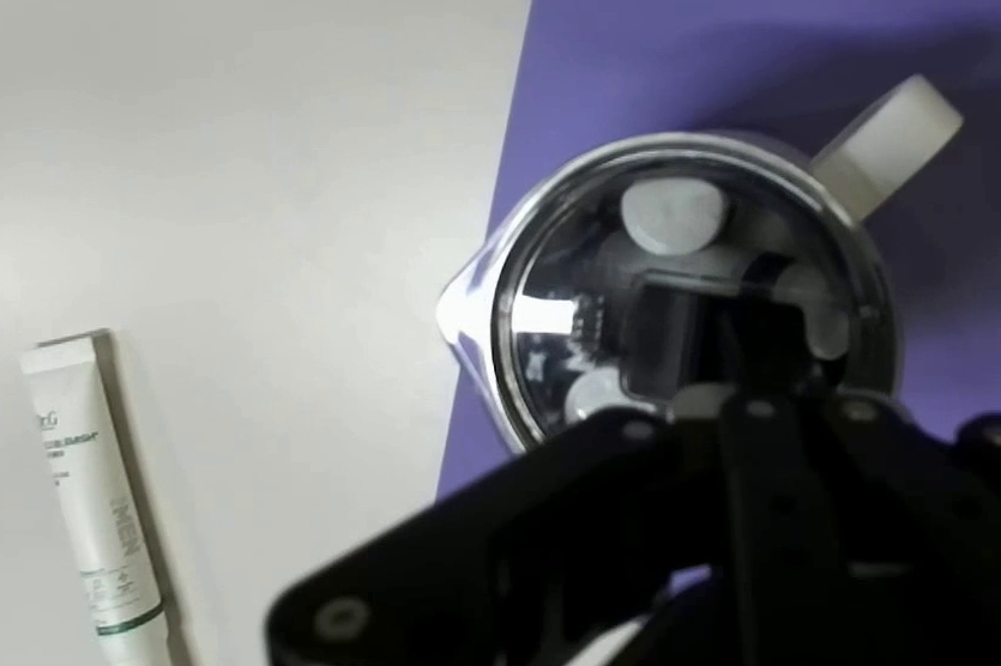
If the arm must stay on the far side of the lid @ (550, 368) from the handle @ (892, 140), which side of the lid @ (550, 368) should it be on, right or left?
Left.
If the photo is cropped starting at the upper edge, would the handle @ (892, 140) be removed before the lid @ (550, 368)?
Yes.
Of the two sideways gaps around the handle @ (892, 140), is the gap to the left border the smaller one?
No.
